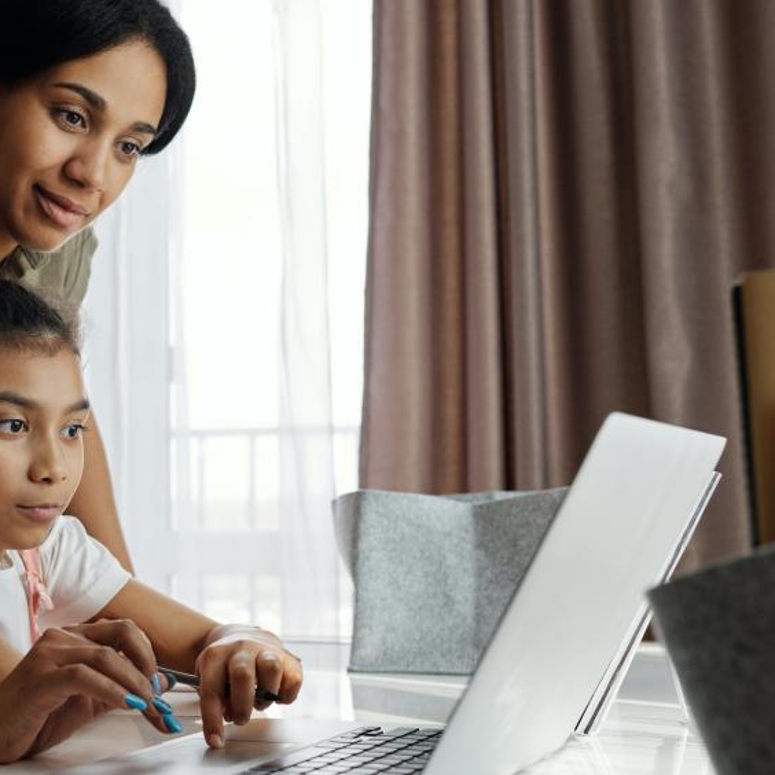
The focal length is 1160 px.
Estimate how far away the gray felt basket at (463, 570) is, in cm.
116.0
